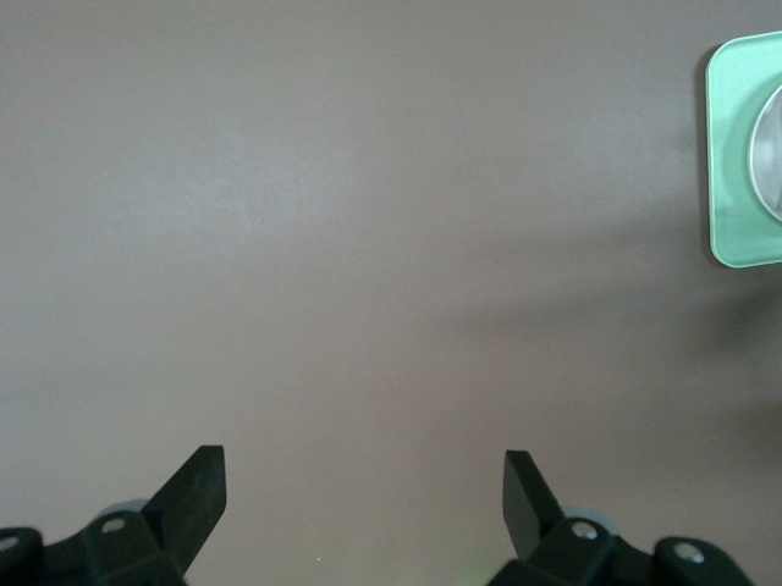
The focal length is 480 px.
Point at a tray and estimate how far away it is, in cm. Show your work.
Pixel: (733, 183)
Edges: (742, 37), (742, 267)
Span in pixels = 267 - 37 = 230 px
Actual span ≈ 26.7 cm
Depth = focal length · actual span / span in pixels = 480 · 26.7 / 230 = 55.7 cm
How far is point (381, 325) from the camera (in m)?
0.597
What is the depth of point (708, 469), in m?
0.626
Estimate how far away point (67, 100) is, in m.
0.554
